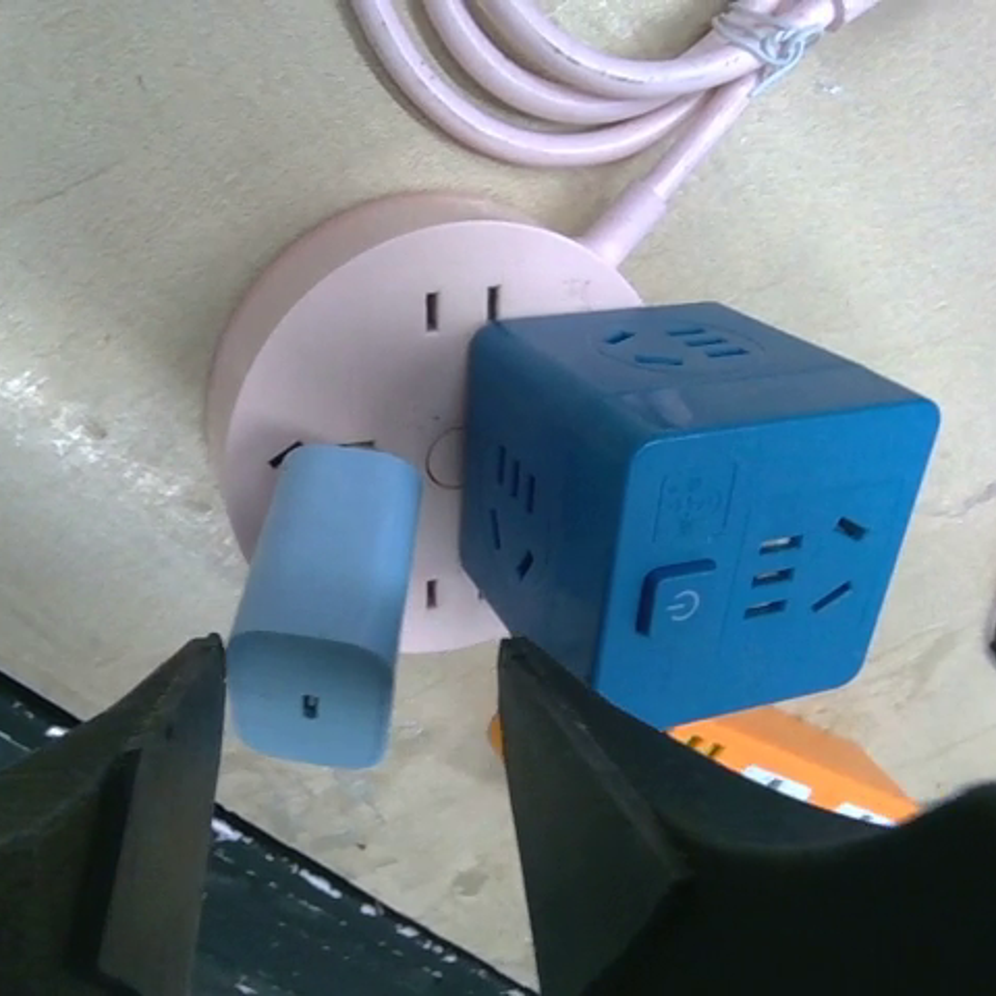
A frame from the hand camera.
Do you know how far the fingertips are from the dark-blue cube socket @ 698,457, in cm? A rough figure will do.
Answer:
The gap is 6 centimeters.
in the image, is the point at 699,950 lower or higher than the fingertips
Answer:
In the image, the point at 699,950 appears lower than the fingertips.
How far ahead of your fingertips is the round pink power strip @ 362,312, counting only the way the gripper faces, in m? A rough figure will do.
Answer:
About 0.06 meters along the axis.
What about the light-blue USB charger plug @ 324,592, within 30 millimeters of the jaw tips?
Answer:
Yep.
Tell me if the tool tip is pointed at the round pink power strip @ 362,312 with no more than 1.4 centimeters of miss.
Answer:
Nope.
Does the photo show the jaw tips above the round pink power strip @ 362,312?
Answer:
Nope.
